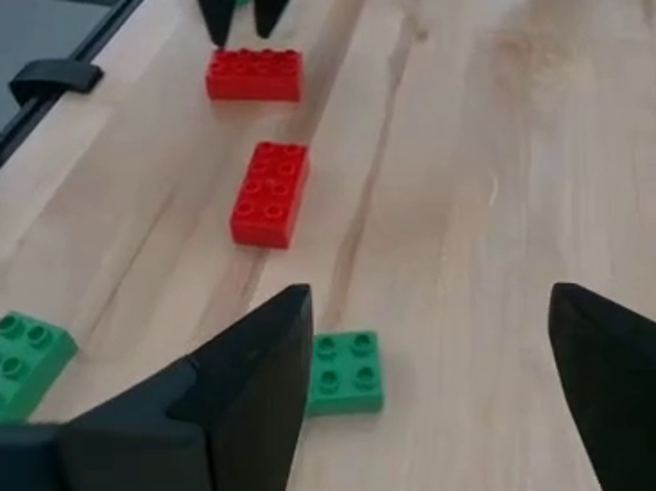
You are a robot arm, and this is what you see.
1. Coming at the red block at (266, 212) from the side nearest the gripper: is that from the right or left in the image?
right
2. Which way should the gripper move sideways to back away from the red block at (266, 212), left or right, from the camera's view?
right
